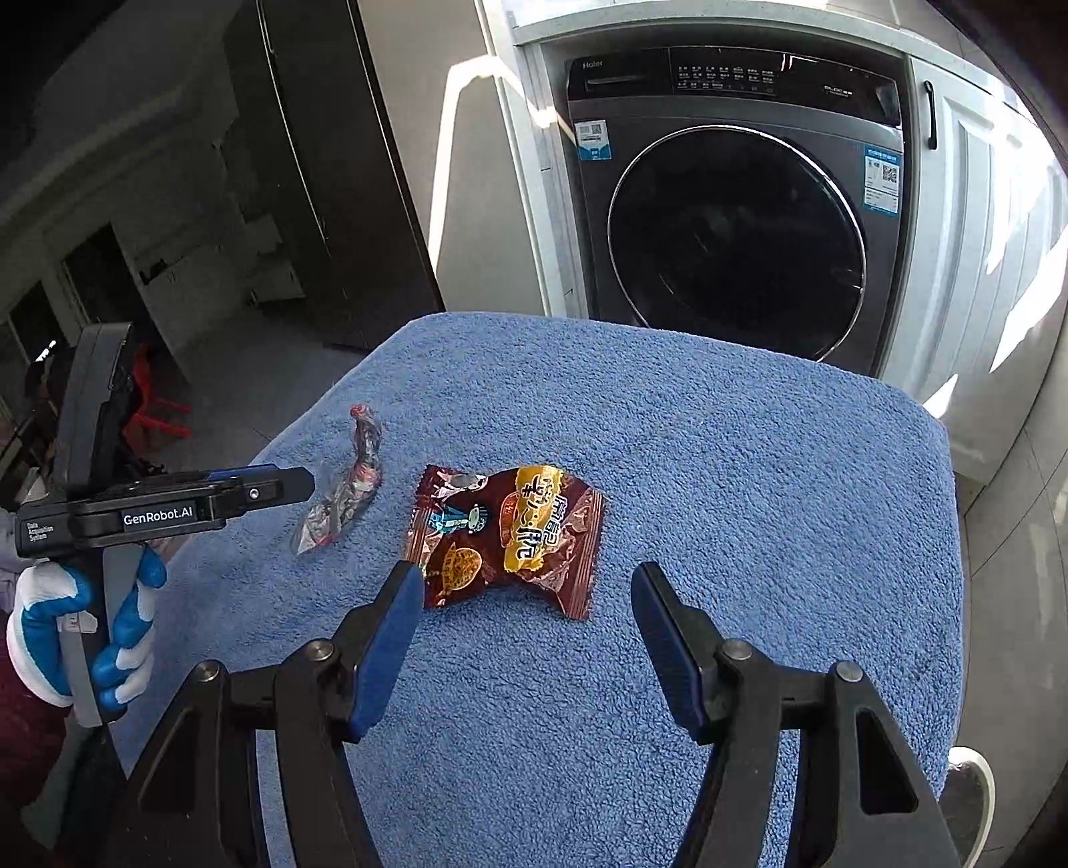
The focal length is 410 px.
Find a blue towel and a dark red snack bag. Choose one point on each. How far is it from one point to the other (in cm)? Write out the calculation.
Blue towel: at (787, 493), depth ≈ 21.7 cm
Dark red snack bag: at (528, 525), depth ≈ 20.3 cm
Difference across the image ≈ 16.1 cm
Depth difference = 21.7 - 20.3 = 1.4 cm
Distance = √(difference across the image² + depth difference²) = √(16.1² + 1.4²) = 16.2 cm
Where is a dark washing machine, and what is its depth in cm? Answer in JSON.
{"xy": [743, 179], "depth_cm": 46.2}
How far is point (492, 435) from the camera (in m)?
0.31
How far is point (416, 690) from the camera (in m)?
0.18
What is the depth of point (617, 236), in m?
0.68
